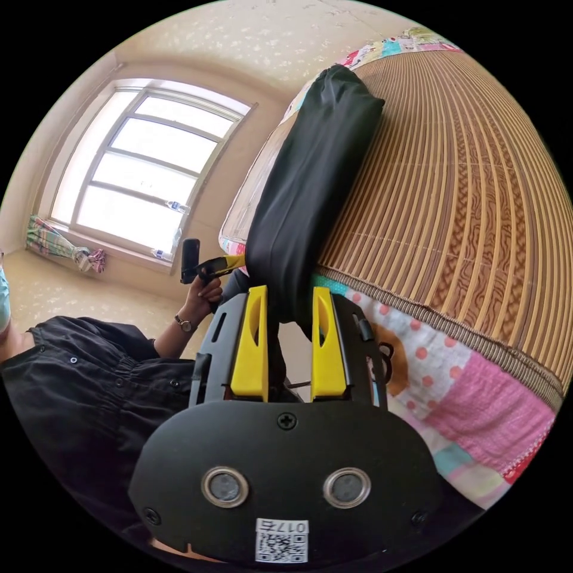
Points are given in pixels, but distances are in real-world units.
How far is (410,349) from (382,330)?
0.030m

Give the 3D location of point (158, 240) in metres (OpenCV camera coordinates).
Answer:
(-1.378, -0.558, 1.424)

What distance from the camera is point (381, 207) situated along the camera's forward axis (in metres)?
0.150

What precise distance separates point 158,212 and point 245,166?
1.023m

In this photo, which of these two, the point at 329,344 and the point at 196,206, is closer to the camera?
the point at 329,344

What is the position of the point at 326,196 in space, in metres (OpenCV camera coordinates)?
(0.050, -0.120, 0.186)

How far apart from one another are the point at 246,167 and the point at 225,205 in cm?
45.2

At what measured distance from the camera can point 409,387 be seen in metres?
0.104

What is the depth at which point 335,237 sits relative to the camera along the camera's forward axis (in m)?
0.193

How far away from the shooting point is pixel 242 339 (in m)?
0.077

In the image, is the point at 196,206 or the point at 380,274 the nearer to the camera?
the point at 380,274

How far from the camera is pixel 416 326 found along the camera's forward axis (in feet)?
0.342

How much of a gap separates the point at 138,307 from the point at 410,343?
1.773 m

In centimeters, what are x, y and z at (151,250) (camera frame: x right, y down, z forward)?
(-144.4, -44.6, 139.5)

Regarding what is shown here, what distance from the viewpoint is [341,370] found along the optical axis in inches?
2.55

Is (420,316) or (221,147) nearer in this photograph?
(420,316)

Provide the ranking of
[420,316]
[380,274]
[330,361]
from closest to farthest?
1. [330,361]
2. [420,316]
3. [380,274]

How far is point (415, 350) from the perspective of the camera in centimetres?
10.3

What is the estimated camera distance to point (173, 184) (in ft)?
4.260

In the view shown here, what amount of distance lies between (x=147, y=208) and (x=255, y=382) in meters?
2.101

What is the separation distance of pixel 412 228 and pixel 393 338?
0.100 meters

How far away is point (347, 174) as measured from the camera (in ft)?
0.605

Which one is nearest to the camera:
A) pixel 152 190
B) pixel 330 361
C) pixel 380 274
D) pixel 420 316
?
pixel 330 361
